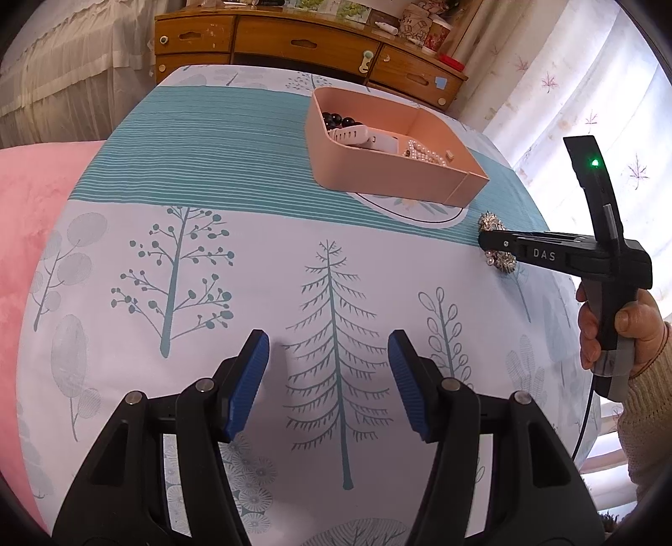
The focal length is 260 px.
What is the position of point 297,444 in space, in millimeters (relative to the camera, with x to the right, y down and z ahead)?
(-17, 95, 112)

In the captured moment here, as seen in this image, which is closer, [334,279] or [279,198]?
[334,279]

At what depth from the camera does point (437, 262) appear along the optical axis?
204 millimetres

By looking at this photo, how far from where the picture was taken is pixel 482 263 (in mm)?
224

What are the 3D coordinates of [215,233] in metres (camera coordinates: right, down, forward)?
(-0.077, -0.021, 0.162)

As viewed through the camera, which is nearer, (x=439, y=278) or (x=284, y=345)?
(x=284, y=345)

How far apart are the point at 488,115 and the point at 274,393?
2.932ft

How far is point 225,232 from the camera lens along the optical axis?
6.49 inches

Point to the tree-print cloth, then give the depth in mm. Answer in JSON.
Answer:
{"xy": [210, 252], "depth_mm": 154}

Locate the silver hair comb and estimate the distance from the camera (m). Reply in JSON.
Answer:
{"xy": [502, 261], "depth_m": 0.224}

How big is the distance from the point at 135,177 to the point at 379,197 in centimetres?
21.8

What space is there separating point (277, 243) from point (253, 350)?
88 millimetres

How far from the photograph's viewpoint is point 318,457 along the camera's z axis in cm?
11.1

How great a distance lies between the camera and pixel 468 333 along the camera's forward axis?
177mm

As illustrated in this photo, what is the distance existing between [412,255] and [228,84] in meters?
0.33

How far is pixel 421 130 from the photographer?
0.30 meters

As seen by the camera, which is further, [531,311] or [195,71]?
[195,71]

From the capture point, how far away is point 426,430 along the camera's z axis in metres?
0.06

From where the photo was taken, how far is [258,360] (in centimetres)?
9.9
